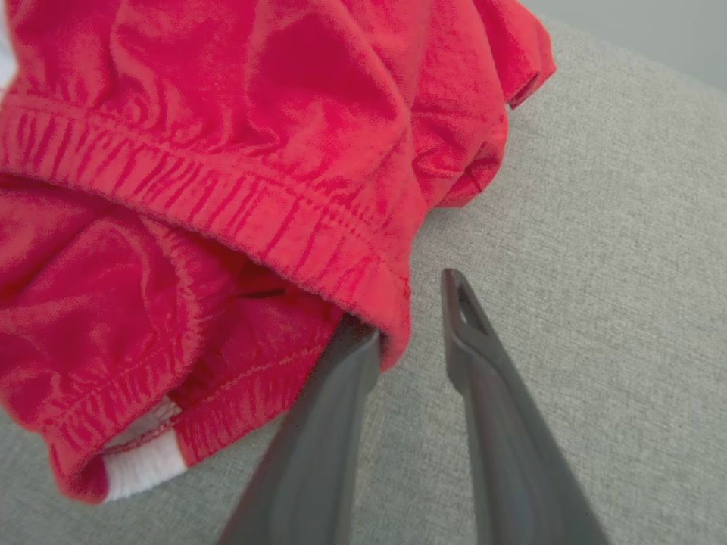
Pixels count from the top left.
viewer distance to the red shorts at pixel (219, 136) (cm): 8.3
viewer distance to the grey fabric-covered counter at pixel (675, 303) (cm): 14.7
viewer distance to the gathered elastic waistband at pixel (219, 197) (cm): 7.8
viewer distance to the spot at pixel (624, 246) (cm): 15.8
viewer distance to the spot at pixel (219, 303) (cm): 10.3
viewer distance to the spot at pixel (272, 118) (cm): 8.2
